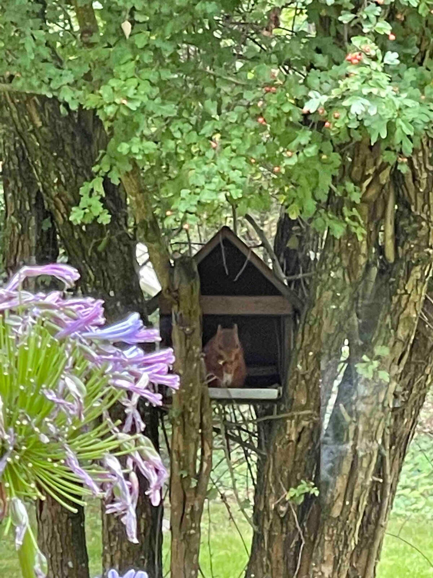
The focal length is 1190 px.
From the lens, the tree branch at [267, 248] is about 3.1 meters away.
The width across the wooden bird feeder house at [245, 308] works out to 0.4 meters.
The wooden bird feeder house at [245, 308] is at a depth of 3.0 meters.
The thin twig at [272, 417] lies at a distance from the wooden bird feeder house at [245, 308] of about 0.3 meters.
